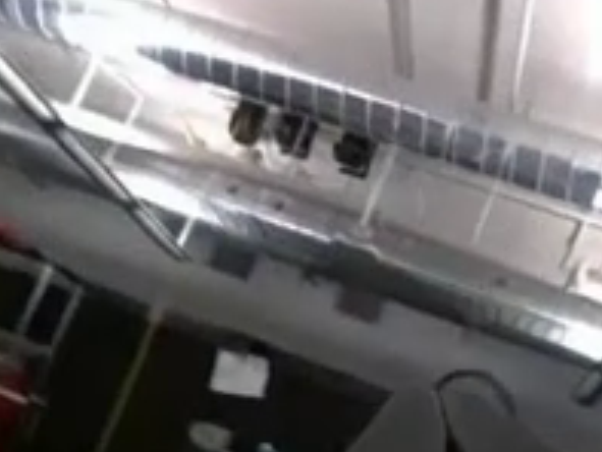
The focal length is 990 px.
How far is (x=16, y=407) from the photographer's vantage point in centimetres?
516.4

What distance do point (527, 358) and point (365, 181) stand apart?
1.31m

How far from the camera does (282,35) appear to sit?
15.360 feet

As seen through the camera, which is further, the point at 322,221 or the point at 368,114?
the point at 322,221

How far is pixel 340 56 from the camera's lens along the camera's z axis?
183.20 inches

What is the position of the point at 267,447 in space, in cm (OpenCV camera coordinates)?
(-17.3, 117.1, 519.7)

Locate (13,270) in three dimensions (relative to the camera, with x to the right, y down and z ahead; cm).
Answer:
(-154.5, 24.4, 542.4)

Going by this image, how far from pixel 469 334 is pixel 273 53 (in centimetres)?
188.9

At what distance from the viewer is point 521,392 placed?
5221 mm

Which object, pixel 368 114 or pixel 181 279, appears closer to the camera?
pixel 368 114

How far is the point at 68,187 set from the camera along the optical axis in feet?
18.66

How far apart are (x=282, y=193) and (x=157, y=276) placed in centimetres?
87.8

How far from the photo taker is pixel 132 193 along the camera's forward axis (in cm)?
554.2

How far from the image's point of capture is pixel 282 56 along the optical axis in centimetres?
462.8

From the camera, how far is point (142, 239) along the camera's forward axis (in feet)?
18.38

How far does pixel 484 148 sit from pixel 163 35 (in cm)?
156.2

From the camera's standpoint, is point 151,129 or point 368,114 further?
point 151,129

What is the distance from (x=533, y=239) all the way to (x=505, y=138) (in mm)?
782

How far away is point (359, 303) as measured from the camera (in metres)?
5.46

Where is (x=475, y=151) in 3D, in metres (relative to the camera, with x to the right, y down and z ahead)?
(0.802, -0.341, 4.526)

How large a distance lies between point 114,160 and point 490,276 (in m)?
2.13
